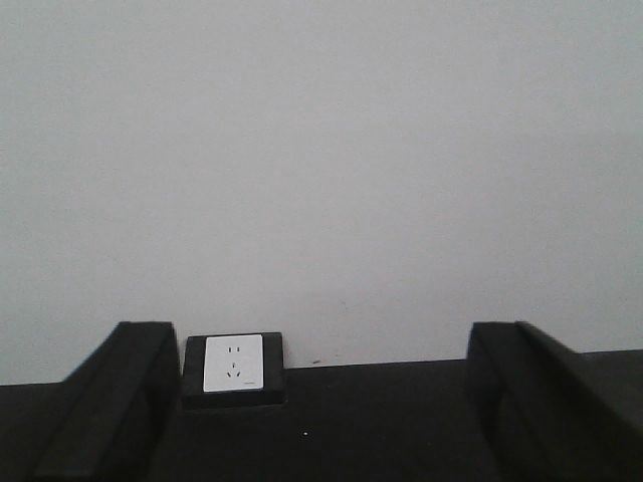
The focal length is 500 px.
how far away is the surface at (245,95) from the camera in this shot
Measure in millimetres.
Approx. 684 mm

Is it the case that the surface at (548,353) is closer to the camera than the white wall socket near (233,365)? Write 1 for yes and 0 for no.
1

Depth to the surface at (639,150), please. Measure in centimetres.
Approx. 79.2 cm

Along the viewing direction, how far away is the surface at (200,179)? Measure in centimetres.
Approx. 71.1 cm

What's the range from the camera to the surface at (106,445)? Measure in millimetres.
Approx. 77 mm

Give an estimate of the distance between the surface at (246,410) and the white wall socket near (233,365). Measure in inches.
Approx. 2.8 in

